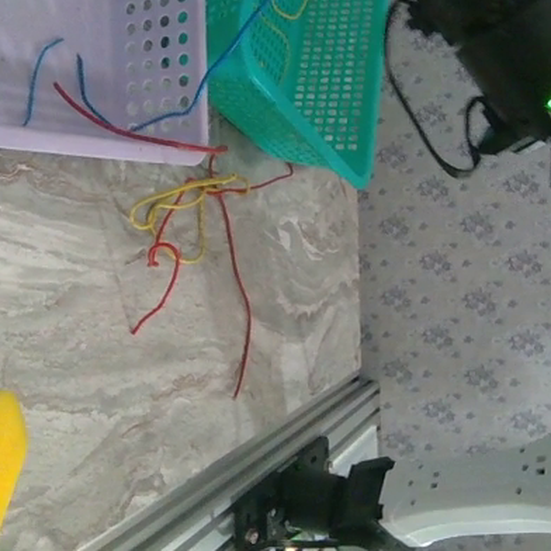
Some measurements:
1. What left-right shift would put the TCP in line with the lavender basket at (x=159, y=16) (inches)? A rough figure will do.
Left by 4 inches
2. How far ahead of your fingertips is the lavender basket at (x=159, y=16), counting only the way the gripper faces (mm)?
~344 millimetres
